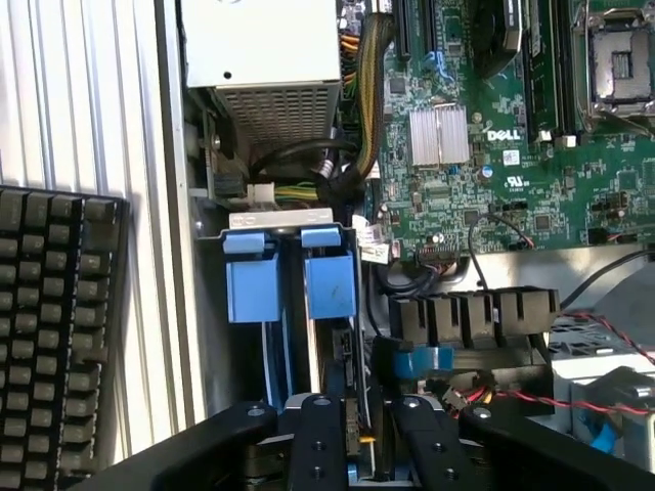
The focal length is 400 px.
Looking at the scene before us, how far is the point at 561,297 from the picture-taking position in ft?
1.101

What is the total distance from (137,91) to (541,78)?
0.318 m

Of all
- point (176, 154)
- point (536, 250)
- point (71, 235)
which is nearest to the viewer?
point (176, 154)

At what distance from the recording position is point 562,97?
1.039 ft

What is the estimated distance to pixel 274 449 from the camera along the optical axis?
0.095 meters

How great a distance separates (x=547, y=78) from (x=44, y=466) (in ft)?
1.533

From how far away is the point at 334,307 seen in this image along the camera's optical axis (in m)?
0.175

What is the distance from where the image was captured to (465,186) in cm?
31.8

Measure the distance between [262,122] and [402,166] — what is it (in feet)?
0.457

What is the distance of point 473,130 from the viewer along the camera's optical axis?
31.7 centimetres

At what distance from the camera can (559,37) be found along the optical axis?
12.33 inches

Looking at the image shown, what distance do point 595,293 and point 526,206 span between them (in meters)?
0.100

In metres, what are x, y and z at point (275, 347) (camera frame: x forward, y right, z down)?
(0.206, -0.026, 0.050)

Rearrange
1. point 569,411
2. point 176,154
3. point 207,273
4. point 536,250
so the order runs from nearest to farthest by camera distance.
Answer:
point 176,154 → point 207,273 → point 569,411 → point 536,250

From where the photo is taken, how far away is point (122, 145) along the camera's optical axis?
32.8cm

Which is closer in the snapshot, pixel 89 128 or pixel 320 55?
pixel 320 55

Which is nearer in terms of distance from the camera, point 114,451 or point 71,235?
point 71,235

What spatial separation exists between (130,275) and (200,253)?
0.632 feet

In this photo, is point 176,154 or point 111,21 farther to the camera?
point 111,21

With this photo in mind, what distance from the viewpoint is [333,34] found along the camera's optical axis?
164mm

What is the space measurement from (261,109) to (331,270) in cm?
8.6

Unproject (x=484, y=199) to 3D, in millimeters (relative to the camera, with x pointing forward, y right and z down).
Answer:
(319, 125, -40)

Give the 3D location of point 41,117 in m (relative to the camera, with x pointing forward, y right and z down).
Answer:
(0.324, -0.232, -0.108)
